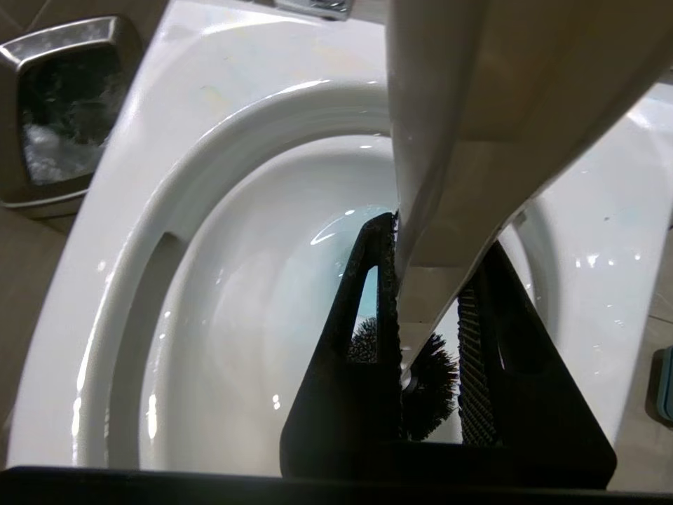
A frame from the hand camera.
**Could you estimate how far the point at (55, 320) is from the camera (millimeters)?**
303

**What's the distance to the point at (587, 245) from the camera position (millimeters)?**
273

**Report the point-to-point distance between the point at (184, 253) and the point at (235, 48). I need it in millimeters.**
162

**Report the depth value at the point at (235, 48). I need it in millimeters.**
346

**How far away from the viewer does the point at (184, 253) sit (millimeters)?**
371

**For the point at (291, 221) and the point at (616, 199), which is farther from the camera?**
point at (291, 221)

**Where along the depth axis is the point at (84, 90), counting from the camera (millimeters)?**
593

**Based on this photo, what's the distance between the point at (291, 221) and the point at (587, 245) (millimeters)?**
252

